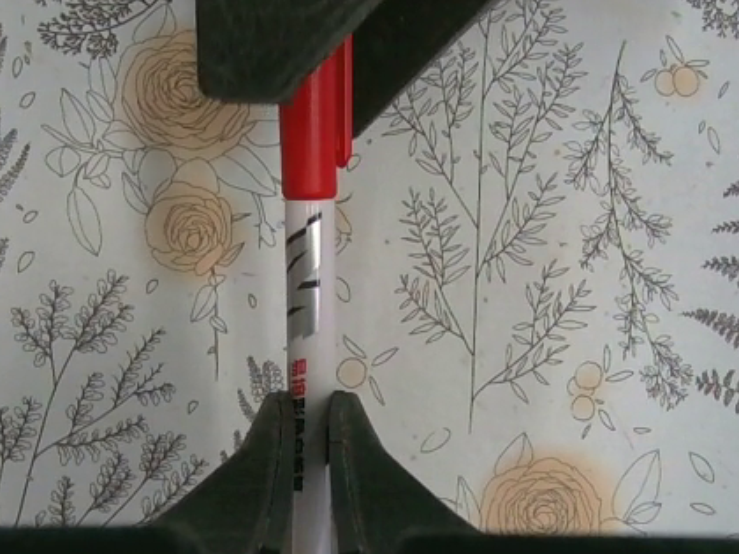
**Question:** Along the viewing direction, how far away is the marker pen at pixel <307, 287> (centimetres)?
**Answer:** Maybe 13.7 cm.

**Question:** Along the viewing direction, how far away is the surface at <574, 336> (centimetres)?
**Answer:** Maybe 22.5 cm.

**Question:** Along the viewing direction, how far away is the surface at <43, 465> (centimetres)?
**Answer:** Maybe 18.9 cm.

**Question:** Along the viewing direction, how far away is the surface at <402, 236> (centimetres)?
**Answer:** Maybe 21.7 cm.

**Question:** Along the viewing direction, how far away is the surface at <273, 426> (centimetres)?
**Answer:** Maybe 12.1 cm.

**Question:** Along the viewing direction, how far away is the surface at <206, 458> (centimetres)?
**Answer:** Maybe 19.8 cm.

